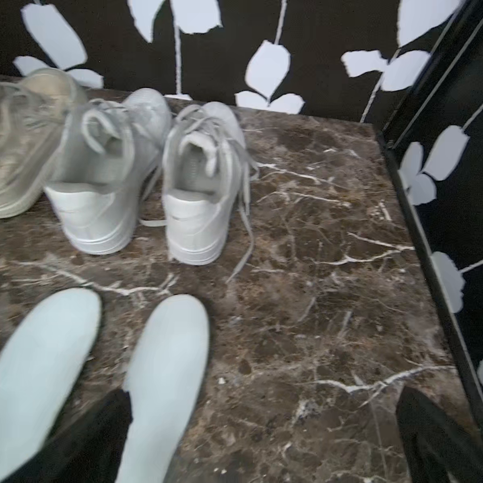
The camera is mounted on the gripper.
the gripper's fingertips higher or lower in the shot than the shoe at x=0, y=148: lower
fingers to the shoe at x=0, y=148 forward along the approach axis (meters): 0.268
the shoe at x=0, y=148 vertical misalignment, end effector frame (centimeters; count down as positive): -4.5
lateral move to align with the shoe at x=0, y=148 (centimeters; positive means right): -30.9
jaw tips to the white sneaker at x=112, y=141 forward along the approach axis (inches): 11.5
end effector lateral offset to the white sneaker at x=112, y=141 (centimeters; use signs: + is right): -18.7
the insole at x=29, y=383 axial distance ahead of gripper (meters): 0.120
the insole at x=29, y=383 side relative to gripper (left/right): left
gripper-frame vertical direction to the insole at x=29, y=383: down
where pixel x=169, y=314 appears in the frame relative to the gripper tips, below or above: above
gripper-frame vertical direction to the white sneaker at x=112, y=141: up
